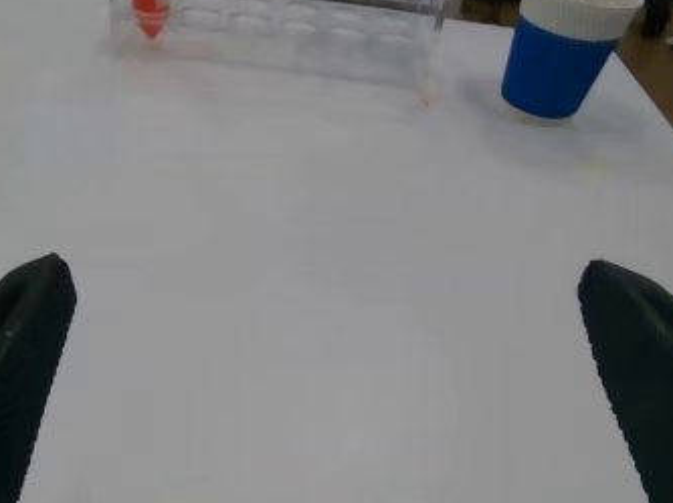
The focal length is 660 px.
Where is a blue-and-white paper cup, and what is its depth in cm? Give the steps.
Location: (581, 7)
Edges: (515, 34), (608, 54)
Apparent span = √((608 − 515)² + (54 − 34)²) = 95 px
Actual span ≈ 6.3 cm
Distance from the camera = focal length × actual span ÷ apparent span = 660 × 6.3 ÷ 95 = 43.8 cm
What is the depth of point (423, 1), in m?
0.48
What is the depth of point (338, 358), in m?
0.30
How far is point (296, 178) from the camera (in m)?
0.40
